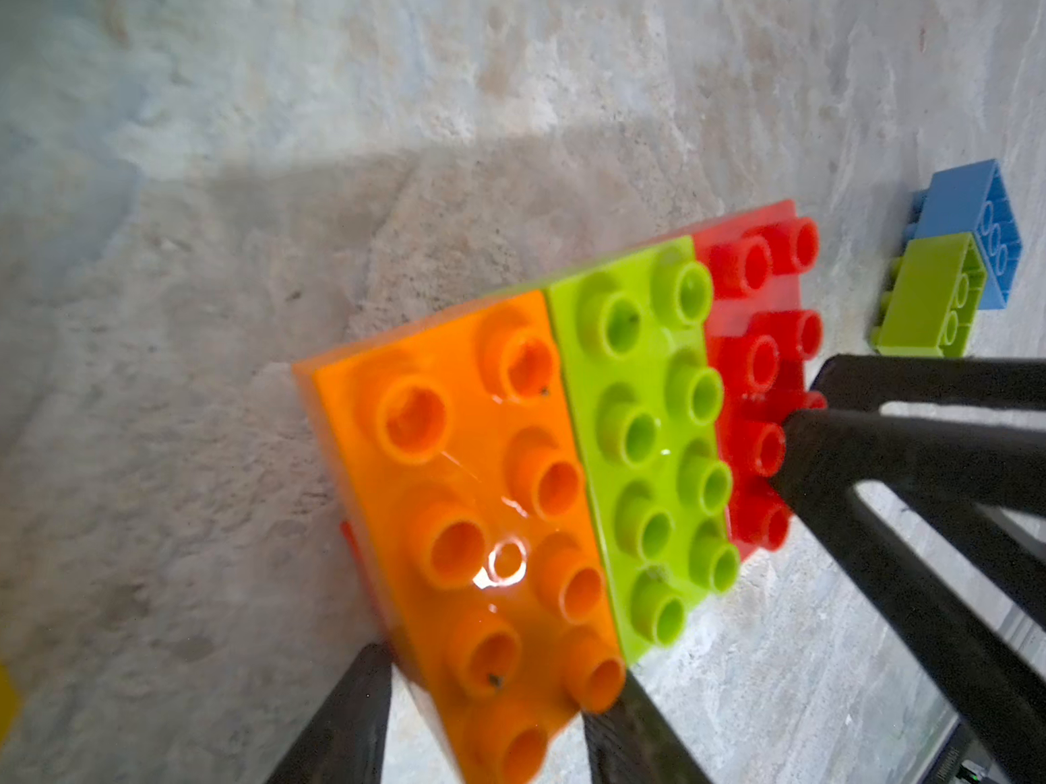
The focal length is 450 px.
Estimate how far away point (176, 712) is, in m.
0.075
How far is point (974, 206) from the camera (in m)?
0.179
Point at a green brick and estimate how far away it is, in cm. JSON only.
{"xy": [931, 302], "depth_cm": 17.8}
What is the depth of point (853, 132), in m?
0.166
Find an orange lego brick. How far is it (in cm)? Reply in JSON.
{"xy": [486, 518], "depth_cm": 6.4}
